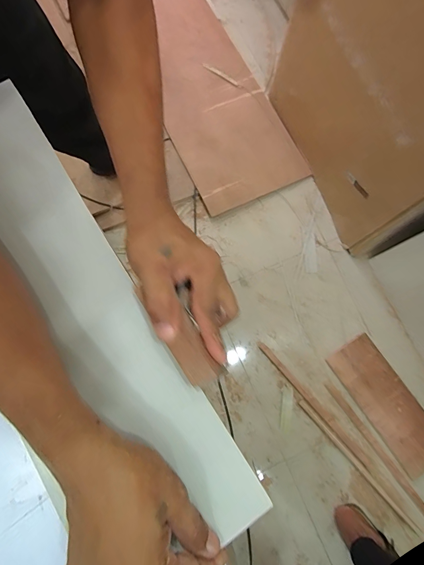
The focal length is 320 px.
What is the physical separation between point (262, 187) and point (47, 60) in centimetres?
85.1

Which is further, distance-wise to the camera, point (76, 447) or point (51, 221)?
point (51, 221)

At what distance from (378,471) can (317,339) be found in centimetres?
43.6

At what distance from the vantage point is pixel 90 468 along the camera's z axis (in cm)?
20.4

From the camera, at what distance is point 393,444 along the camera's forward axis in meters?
1.033

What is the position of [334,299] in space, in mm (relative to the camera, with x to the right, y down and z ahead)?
(442, 63, 1182)

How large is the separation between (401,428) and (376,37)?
1.112 metres

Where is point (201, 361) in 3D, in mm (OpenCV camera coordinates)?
(-9, 65, 263)

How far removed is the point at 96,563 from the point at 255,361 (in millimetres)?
934

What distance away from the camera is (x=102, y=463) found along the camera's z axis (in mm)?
206

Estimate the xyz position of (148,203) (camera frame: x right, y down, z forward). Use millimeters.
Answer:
(-58, -71, 279)

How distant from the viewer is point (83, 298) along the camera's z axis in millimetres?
290

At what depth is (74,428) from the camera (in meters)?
0.211

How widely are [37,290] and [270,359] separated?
3.056 feet

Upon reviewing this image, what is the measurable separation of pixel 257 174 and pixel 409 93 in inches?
22.48

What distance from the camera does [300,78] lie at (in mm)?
1127

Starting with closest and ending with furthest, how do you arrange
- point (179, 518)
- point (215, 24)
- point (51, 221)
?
point (179, 518) < point (51, 221) < point (215, 24)

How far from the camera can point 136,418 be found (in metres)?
0.271

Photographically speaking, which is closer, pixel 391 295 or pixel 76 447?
pixel 76 447

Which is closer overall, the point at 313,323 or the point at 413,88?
the point at 413,88

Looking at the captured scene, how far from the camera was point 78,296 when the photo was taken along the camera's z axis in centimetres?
29.0

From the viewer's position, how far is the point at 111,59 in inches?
11.34

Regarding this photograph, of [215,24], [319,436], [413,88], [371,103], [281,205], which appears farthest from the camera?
[215,24]
